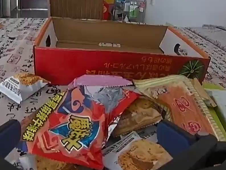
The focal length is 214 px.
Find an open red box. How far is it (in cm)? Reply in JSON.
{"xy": [120, 61], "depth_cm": 35.2}
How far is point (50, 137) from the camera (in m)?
0.19
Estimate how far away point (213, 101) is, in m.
0.29
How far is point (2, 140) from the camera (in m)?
0.10
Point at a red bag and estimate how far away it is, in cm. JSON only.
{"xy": [74, 127], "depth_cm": 21.4}
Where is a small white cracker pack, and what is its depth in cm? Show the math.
Pixel: (22, 85)
Edges: (14, 75), (30, 96)
Span in pixels = √((30 − 14)² + (96 − 75)²) = 26 px
True span ≈ 4.1 cm
Distance = focal length × true span ÷ span in pixels = 214 × 4.1 ÷ 26 = 33.7 cm
